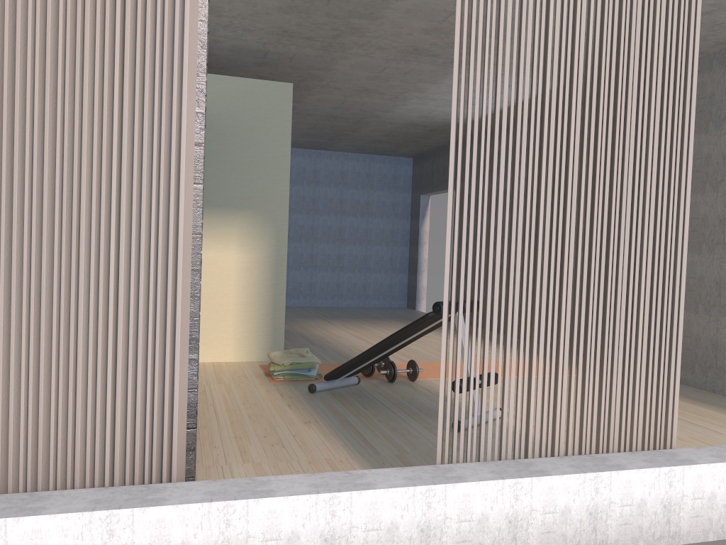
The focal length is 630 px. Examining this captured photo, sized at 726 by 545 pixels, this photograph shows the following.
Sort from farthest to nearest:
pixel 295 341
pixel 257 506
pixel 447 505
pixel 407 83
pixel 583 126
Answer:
pixel 295 341, pixel 407 83, pixel 583 126, pixel 447 505, pixel 257 506

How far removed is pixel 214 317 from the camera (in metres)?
5.56

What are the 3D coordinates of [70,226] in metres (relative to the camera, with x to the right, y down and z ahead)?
(-0.92, -0.14, 1.97)

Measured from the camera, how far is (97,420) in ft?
6.57

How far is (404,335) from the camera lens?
4084 millimetres

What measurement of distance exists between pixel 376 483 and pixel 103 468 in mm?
894

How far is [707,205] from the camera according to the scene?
203 inches

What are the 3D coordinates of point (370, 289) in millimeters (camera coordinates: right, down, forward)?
(136, 304, 11487)

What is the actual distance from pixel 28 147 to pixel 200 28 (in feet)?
3.07

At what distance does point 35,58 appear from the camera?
1904 mm

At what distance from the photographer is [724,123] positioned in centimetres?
502

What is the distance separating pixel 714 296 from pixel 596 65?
11.1 feet

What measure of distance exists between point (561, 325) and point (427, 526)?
929 millimetres

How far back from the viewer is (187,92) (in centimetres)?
203

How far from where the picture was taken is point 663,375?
8.73 feet

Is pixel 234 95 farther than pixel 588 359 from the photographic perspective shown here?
Yes

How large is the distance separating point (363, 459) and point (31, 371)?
5.57 feet

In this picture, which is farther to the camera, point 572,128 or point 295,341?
point 295,341

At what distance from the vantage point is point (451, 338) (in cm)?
235

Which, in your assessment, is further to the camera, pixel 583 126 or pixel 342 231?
pixel 342 231

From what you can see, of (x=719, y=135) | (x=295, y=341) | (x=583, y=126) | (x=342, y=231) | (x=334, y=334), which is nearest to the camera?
(x=583, y=126)

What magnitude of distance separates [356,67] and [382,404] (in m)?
3.31

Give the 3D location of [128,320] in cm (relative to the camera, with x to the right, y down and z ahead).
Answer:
(-76, 16, 204)
